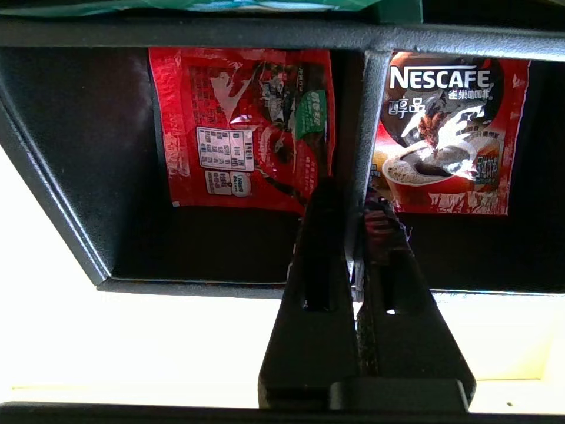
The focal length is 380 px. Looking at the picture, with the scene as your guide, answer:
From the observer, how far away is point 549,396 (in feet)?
1.16

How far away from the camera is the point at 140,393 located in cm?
38.5

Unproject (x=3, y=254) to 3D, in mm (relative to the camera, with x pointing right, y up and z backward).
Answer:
(-227, -35, -323)

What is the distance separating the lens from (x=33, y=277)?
0.34 metres

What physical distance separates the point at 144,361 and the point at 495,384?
0.35 m

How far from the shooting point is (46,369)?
38.6cm

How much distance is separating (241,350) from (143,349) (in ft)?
0.31

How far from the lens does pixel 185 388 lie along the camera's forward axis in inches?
15.11

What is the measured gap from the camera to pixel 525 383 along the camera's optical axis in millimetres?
365

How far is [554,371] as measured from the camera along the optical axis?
1.178 feet

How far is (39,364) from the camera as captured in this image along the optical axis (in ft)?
1.26

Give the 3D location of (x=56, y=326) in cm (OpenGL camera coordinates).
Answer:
(-20.9, -10.6, -36.5)

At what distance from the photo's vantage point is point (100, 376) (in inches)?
15.24

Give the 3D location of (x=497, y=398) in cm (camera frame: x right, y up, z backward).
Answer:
(21.1, -18.3, -35.2)

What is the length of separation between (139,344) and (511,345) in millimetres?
368

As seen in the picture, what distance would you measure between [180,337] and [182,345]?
0.033 ft

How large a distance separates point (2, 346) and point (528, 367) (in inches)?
20.31
